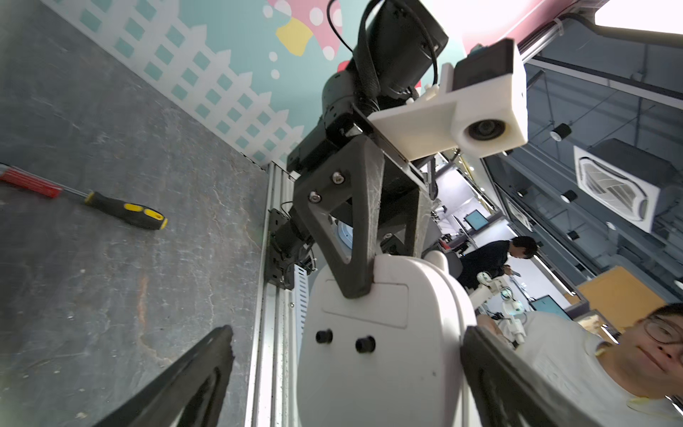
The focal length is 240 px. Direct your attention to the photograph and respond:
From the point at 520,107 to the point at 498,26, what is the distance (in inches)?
28.42

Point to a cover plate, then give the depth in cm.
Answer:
(365,305), 11.8 cm

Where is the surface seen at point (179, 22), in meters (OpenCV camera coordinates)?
(-0.359, -0.375, 0.516)

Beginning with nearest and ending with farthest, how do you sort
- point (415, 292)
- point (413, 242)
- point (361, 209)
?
1. point (415, 292)
2. point (361, 209)
3. point (413, 242)

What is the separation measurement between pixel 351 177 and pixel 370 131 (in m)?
0.042

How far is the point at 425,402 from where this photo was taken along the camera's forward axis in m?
0.090

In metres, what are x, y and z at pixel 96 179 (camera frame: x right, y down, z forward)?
(-0.339, -0.035, 0.325)

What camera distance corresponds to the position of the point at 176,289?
32.6 cm

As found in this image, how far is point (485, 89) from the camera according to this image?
4.96 inches

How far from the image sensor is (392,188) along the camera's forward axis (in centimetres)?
18.4

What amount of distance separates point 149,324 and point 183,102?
1.725 ft

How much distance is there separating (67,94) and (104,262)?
0.891 feet

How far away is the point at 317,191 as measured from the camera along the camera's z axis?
0.531 ft

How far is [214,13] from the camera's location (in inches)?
20.47

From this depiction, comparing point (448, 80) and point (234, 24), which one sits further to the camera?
point (234, 24)

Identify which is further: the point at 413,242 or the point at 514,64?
the point at 413,242

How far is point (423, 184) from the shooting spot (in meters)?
0.196

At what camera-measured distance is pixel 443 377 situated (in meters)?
0.089
